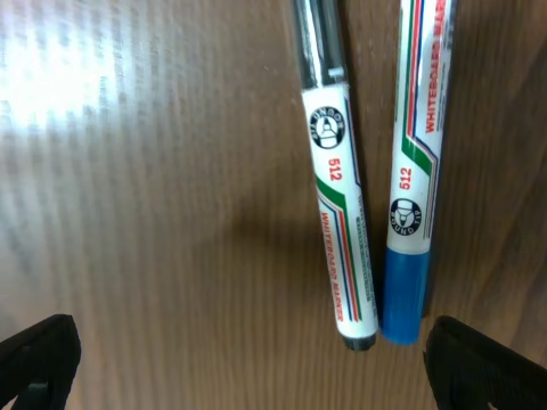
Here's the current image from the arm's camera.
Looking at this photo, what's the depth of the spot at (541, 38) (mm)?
126
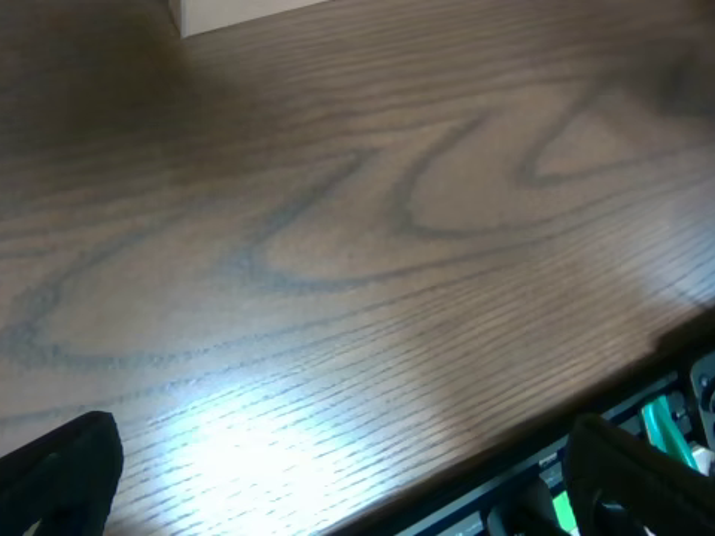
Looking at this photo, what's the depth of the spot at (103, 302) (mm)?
234
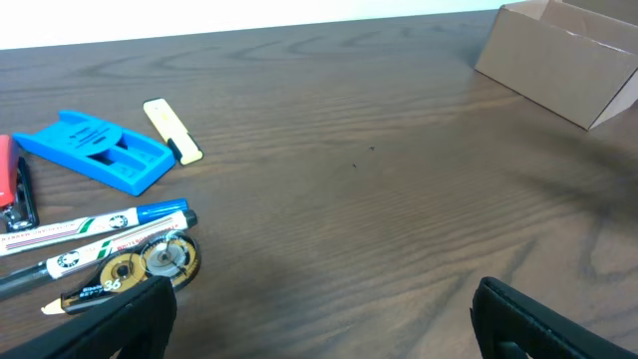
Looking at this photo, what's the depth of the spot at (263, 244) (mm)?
264
